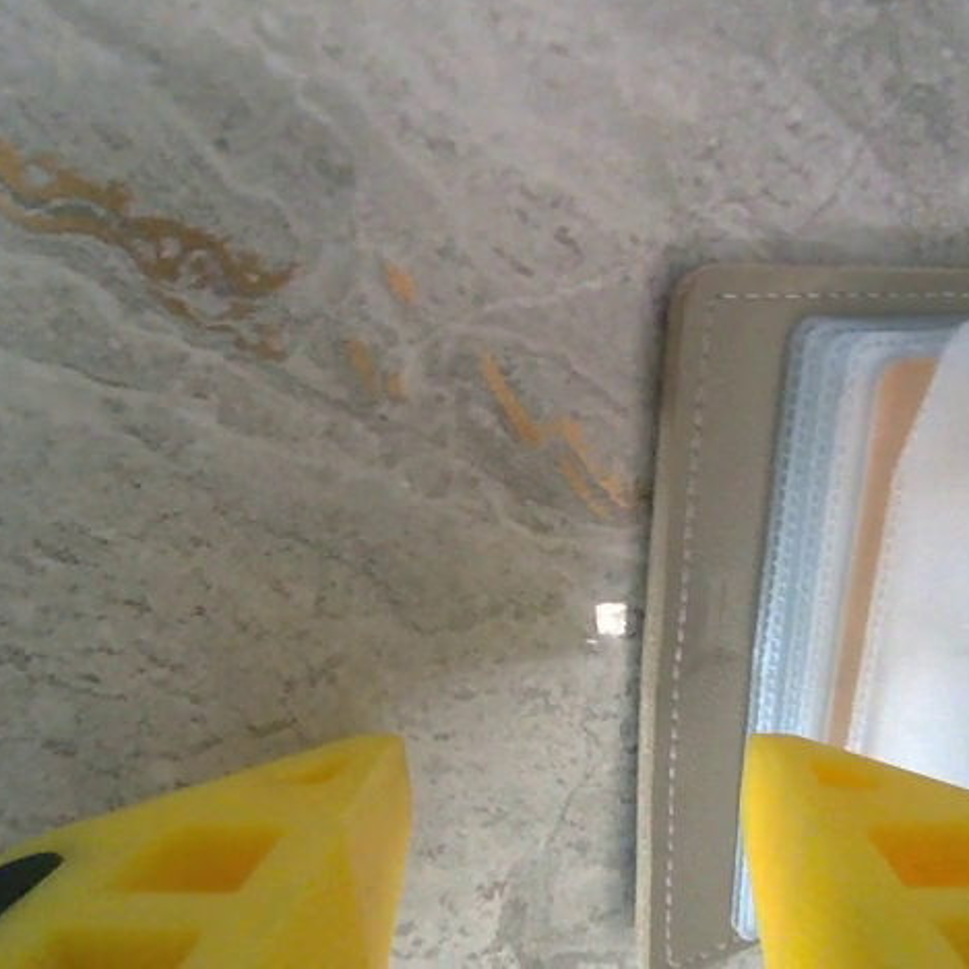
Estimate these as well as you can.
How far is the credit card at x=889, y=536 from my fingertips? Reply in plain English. 54 mm.
